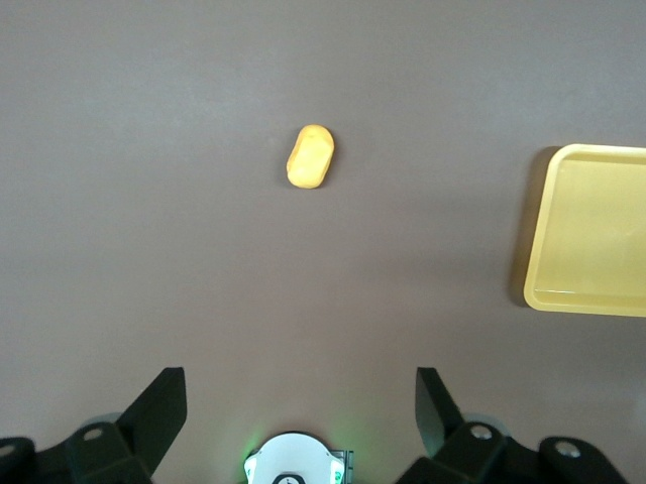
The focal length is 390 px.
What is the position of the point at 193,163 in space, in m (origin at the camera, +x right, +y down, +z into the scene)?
(-0.208, -0.129, 0.611)

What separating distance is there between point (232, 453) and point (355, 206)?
0.53m

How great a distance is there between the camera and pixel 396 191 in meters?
0.61

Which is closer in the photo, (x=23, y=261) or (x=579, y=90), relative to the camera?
(x=579, y=90)

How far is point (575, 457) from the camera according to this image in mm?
92

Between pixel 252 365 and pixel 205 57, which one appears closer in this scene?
pixel 205 57

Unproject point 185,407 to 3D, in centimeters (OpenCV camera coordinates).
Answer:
(-5.5, 6.3, 15.2)

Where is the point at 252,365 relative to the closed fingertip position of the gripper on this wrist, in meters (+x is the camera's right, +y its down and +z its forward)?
(-0.120, 0.150, 0.529)

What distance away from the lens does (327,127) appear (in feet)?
1.95

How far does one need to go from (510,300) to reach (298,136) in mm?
437

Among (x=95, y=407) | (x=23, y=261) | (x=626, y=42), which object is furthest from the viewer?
(x=95, y=407)

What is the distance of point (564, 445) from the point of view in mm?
97

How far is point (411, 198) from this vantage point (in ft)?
2.01

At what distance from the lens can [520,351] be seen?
0.67m

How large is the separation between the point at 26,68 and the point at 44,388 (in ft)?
1.82

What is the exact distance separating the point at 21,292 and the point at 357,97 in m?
0.66

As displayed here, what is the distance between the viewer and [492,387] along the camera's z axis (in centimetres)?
68.8

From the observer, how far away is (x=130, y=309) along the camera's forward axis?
26.58 inches

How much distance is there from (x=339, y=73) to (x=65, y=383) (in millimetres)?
730

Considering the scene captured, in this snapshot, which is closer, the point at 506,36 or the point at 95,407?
the point at 506,36

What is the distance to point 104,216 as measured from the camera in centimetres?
63.7

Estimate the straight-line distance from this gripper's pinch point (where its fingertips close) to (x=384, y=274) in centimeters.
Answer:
49.3

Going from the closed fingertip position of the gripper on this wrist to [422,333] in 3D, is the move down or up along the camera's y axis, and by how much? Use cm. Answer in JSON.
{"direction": "down", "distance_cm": 8.6}

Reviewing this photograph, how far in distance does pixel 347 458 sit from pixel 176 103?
689 millimetres

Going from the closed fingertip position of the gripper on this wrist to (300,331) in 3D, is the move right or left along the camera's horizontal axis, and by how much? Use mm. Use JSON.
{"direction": "left", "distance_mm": 34}

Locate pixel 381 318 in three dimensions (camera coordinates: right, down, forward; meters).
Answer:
(0.093, 0.122, 0.664)

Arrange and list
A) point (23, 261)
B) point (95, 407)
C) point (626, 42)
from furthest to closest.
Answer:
point (95, 407), point (23, 261), point (626, 42)
